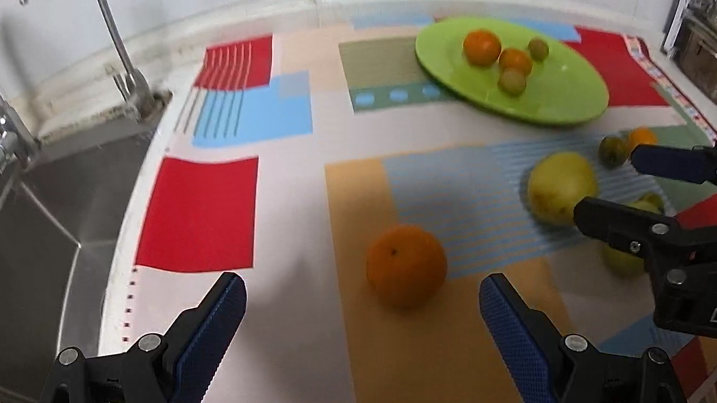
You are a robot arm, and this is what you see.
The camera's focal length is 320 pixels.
Q: If a tool sweeps the tap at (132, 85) leftward in the camera image, does the tap get closer to the orange at (406, 262)?
A: no
Q: After exchanging the two side halves of this picture, would the left half contain the tap?
A: no
Q: Does the tap fail to be farther from the lens than the orange at (406, 262)?
A: no
